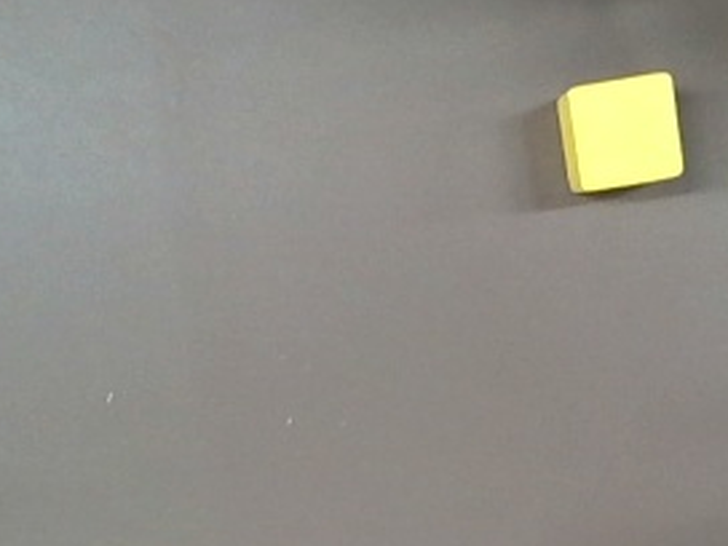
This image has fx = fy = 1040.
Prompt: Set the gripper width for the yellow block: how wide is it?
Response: Around 54 mm

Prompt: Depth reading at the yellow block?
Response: Around 492 mm

